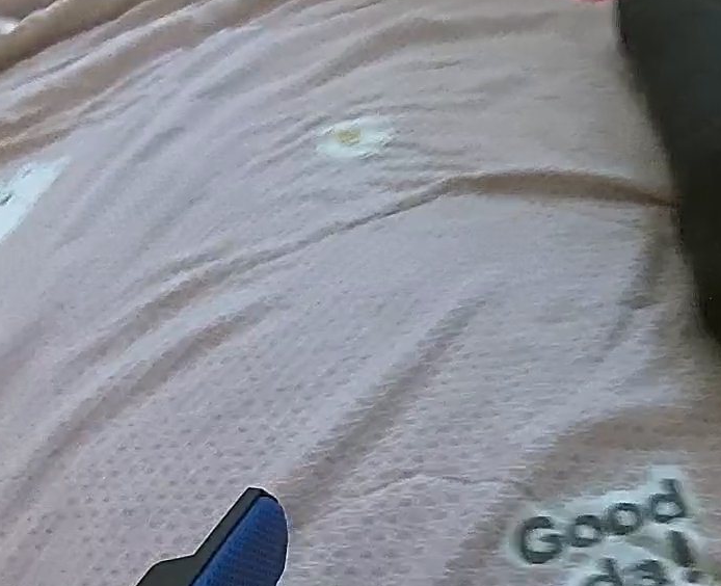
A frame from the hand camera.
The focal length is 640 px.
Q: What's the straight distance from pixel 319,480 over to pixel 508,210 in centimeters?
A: The estimated distance from pixel 508,210 to pixel 319,480 is 13.1 cm.
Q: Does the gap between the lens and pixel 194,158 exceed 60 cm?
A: nope
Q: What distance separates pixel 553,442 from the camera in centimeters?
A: The z-distance from the camera to pixel 553,442 is 15.9 cm.
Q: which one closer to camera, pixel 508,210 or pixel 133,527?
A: Looking at pixel 508,210 and pixel 133,527, the camera sits closer to pixel 133,527.
